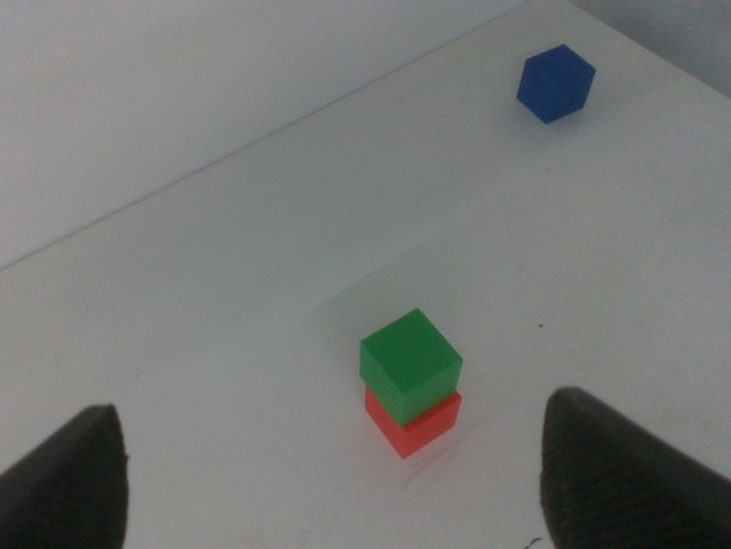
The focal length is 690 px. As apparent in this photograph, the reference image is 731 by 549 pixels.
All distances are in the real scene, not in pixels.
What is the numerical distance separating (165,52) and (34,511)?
575mm

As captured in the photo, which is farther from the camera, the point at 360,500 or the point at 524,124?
the point at 524,124

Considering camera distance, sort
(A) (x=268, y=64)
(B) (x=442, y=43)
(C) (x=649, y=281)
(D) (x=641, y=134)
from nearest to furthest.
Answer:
(C) (x=649, y=281)
(A) (x=268, y=64)
(D) (x=641, y=134)
(B) (x=442, y=43)

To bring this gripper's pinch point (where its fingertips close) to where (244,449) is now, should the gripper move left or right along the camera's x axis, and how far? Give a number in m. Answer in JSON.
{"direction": "left", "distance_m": 0.092}

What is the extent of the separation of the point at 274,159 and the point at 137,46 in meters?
0.20

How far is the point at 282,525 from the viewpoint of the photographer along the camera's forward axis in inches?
19.80

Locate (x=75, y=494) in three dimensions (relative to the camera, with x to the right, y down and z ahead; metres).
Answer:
(-0.041, 0.031, 0.095)

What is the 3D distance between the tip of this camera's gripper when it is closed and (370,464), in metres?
0.43

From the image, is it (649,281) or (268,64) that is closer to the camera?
(649,281)

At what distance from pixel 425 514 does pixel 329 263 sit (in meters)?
0.25

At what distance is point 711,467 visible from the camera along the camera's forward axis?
521 millimetres

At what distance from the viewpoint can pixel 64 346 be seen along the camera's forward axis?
604mm

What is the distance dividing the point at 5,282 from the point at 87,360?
0.14 meters

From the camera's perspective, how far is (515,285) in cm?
62.5

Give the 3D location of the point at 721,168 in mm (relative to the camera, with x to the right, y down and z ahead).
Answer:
(346, -103, 699)

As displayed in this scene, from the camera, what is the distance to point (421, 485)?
0.52 m

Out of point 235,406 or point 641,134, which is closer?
point 235,406

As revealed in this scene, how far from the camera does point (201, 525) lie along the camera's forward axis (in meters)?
0.50

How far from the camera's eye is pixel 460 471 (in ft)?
1.72

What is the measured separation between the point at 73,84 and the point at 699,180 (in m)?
0.58

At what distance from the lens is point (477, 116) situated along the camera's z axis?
2.505ft

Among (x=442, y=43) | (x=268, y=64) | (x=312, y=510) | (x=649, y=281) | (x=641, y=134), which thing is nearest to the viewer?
(x=312, y=510)

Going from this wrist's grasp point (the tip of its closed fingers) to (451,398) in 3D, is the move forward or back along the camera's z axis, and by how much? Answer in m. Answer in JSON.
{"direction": "forward", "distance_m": 0.367}

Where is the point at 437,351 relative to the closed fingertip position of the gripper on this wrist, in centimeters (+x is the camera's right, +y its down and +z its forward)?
(5.1, 2.1, 33.8)

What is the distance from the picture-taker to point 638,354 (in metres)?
0.58

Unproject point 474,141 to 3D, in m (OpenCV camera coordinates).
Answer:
(0.115, -0.141, 0.740)
